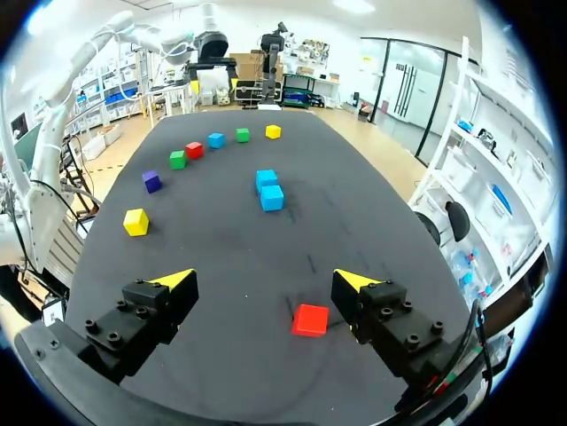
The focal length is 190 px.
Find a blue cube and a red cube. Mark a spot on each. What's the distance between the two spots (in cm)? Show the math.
Blue cube: pixel (272, 194), depth ≈ 29.3 cm
Red cube: pixel (310, 319), depth ≈ 15.9 cm
Gap in the image plane ≈ 13.7 cm
Depth gap = 29.3 - 15.9 = 13.4 cm
Straight-line distance = √(gap in the image plane² + depth gap²) = √(13.7² + 13.4²) = 19.2 cm
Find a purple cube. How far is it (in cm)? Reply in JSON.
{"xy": [152, 181], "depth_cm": 30.1}
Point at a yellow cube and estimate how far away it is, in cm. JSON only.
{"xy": [136, 221], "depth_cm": 22.1}
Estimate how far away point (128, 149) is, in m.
1.95
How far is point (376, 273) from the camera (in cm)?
23.3
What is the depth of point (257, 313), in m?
0.19
